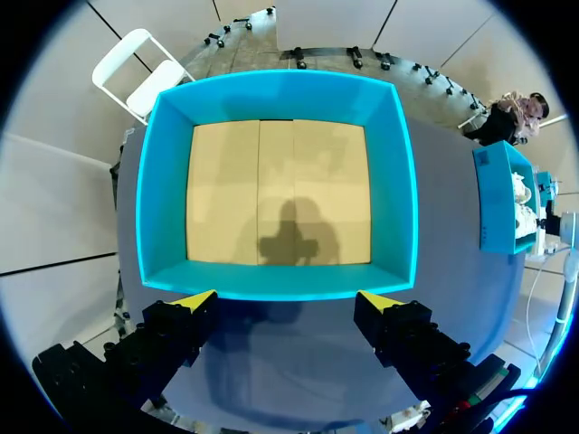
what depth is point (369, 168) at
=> about 33.5 cm
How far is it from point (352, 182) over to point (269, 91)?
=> about 21.8 cm
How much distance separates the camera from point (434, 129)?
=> about 34.4 cm
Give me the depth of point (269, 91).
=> about 25.0 cm
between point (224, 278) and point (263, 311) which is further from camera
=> point (263, 311)
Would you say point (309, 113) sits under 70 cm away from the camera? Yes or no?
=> yes
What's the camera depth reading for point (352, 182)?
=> about 33.9 cm
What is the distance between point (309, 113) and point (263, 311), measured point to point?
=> about 38.6 cm
